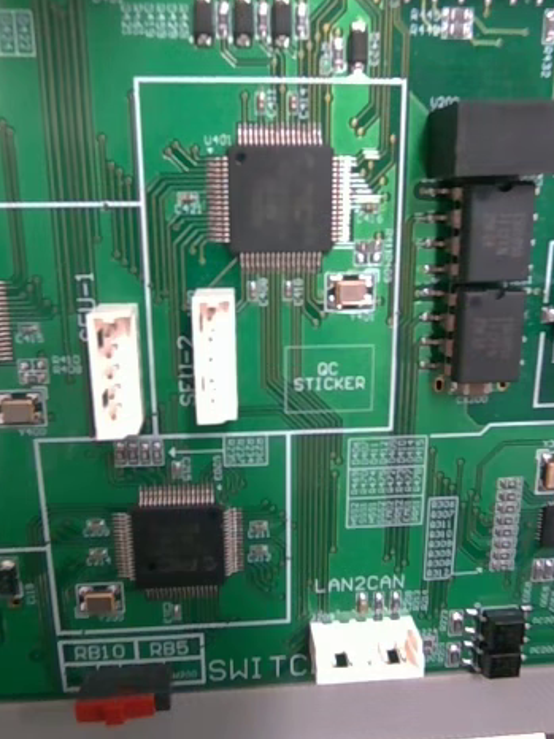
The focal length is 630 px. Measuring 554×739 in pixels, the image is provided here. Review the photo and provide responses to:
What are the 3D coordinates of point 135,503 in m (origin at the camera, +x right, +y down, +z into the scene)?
(-0.015, 0.014, 0.067)

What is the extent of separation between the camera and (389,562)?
2.81 inches

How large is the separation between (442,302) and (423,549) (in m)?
0.029

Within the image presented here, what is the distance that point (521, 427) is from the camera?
6.8cm

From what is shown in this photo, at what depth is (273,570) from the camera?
7.1 centimetres

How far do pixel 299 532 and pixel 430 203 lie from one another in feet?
0.124

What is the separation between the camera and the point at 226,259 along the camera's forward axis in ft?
0.200

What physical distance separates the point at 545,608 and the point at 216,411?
0.048 m

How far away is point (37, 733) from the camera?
0.244 feet

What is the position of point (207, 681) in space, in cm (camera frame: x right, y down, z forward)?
(-0.8, 3.7, 7.4)

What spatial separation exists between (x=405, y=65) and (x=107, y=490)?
0.170 ft

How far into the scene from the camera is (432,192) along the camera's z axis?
61mm

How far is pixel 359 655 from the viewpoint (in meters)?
0.071

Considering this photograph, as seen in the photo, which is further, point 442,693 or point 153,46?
point 442,693

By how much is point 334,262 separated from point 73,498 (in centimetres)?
3.7

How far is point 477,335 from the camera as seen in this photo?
0.060m

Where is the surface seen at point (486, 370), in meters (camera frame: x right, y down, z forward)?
(0.021, 0.000, 0.061)

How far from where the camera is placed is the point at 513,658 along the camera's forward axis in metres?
0.074
